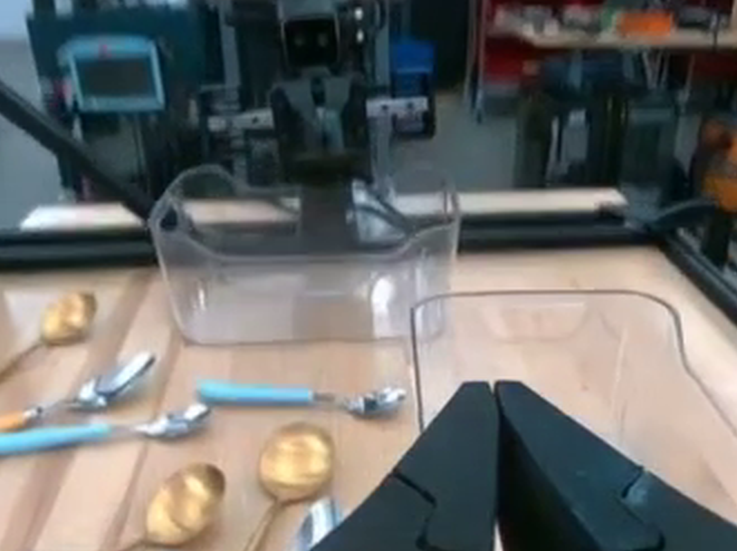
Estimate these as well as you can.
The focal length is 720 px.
> How far does the hand need to go straight ahead to be even with the gold spoon located at 184,505?
0.243 m from the fingertips.
> Does the end effector need a leftward or rightward shift to align with the gold spoon located at 184,505?
Confirmed: left.
> how far is the gold spoon located at 184,505 off the gripper line vertically in the hand cam
About 0.210 m down.
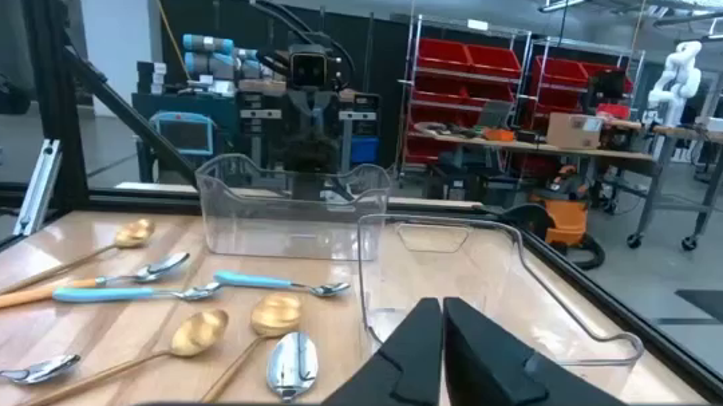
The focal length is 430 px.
> How far does the hand need to go straight ahead to be even with the gold spoon located at 200,331?
0.226 m from the fingertips.
> Does the end effector need a leftward or rightward shift to align with the gold spoon located at 200,331?
Confirmed: left.
> how far is the gold spoon located at 200,331 off the gripper line vertically in the hand cam
About 0.154 m down.
